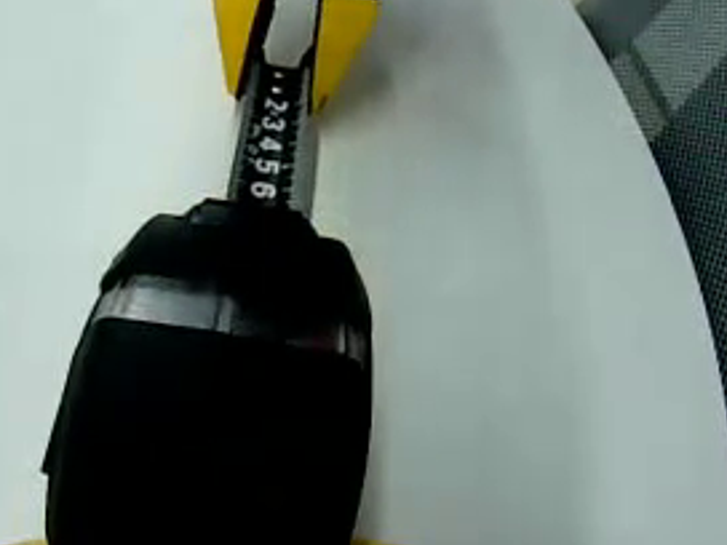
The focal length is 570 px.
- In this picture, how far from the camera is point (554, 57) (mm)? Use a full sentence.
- Relative to the camera, point (554, 57) sits at a depth of 301 mm.
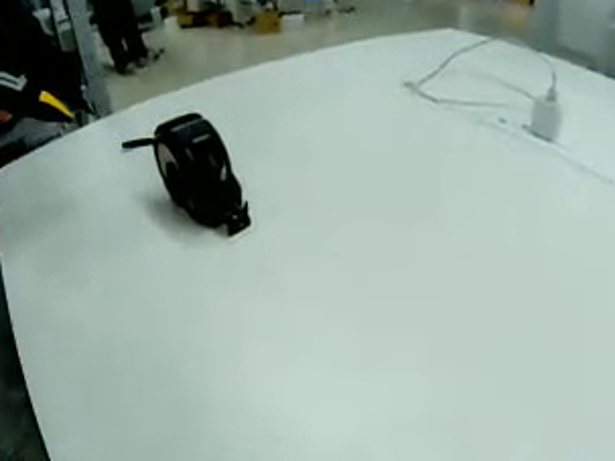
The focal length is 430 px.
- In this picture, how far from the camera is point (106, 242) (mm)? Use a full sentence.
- Relative to the camera, point (106, 242) sits at a depth of 347 mm.
